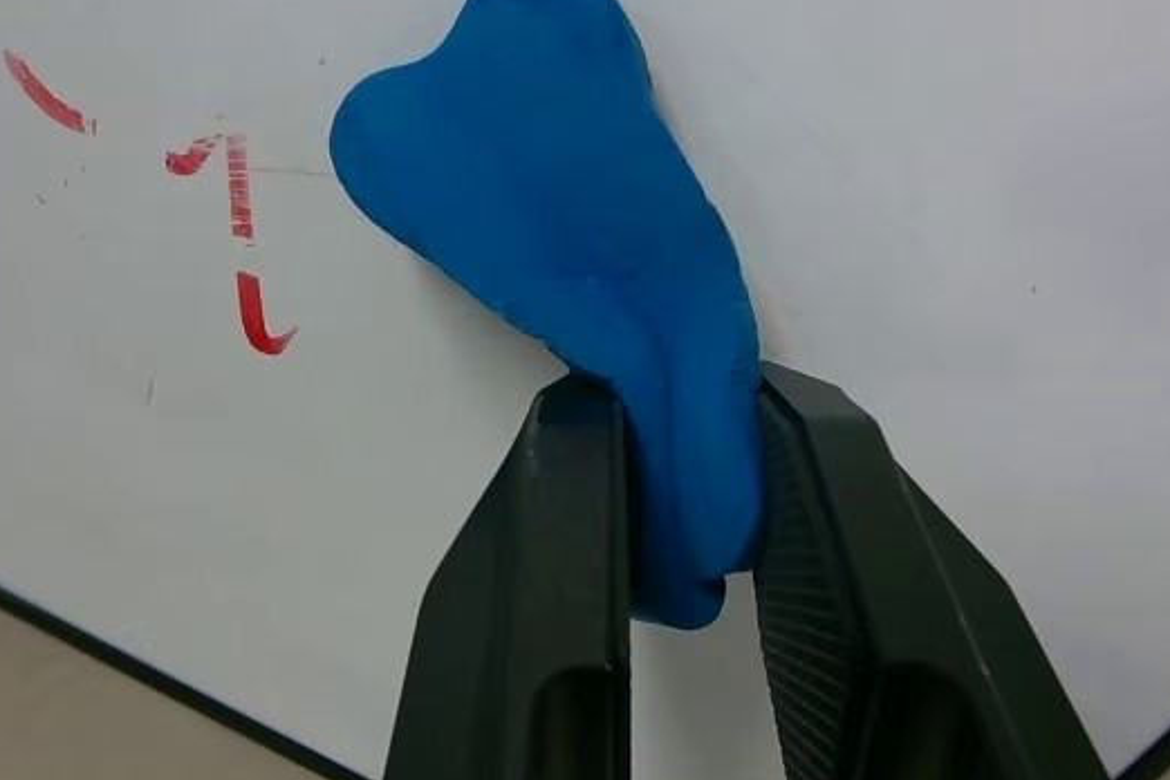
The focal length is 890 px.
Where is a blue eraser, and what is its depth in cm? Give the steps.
Position in the image: (514, 153)
Edge pixels: (444, 41), (762, 505)
Apparent size = sqrt((762 - 444)**2 + (505 - 41)**2) = 563 px
True size ~ 5.9 cm
Distance = focal length * true size / apparent size = 890 * 5.9 / 563 = 9.3 cm
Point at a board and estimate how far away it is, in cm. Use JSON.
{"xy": [969, 16], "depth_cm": 9.7}
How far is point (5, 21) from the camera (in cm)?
11.5
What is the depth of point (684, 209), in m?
0.092
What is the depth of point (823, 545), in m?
0.067
